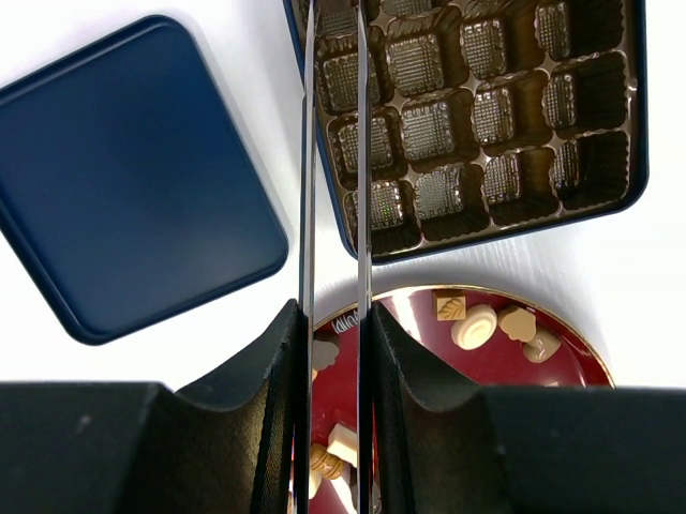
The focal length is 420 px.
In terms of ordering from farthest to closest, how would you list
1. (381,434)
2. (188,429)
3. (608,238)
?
1. (608,238)
2. (381,434)
3. (188,429)

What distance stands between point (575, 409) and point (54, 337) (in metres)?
0.396

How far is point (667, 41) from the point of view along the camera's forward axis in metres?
0.275

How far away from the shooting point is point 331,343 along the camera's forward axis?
31.4 cm

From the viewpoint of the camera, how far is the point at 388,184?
0.281 metres

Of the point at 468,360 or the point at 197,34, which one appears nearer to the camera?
the point at 197,34

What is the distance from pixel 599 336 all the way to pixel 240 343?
0.287 metres

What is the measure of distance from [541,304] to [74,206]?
1.182 ft

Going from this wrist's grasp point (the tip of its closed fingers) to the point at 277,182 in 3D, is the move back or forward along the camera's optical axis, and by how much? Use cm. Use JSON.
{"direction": "forward", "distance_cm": 15.1}

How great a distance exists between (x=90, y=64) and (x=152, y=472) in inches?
12.75

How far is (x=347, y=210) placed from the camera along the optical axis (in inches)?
9.96

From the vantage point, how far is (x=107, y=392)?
34mm

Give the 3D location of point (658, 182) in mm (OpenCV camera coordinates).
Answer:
(227, -56, 300)

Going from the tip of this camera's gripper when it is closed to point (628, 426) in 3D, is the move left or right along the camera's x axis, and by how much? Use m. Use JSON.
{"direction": "right", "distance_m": 0.026}

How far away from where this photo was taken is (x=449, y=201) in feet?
0.967

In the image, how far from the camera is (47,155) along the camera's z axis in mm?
296

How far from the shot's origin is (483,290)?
302 mm

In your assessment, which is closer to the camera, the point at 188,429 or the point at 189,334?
the point at 188,429

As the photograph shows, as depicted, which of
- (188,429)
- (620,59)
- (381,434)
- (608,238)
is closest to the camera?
(188,429)

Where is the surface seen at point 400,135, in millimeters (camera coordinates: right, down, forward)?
(38, -83, 281)

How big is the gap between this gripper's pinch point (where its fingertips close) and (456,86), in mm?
168

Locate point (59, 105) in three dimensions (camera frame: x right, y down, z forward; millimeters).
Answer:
(-196, -106, 287)

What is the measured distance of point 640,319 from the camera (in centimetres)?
33.0

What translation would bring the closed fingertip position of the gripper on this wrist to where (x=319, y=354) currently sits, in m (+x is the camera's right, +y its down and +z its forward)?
(-0.015, 0.054, 0.168)

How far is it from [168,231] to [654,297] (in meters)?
0.376

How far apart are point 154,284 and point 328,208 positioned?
147 mm

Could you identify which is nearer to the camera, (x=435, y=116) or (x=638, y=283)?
(x=435, y=116)
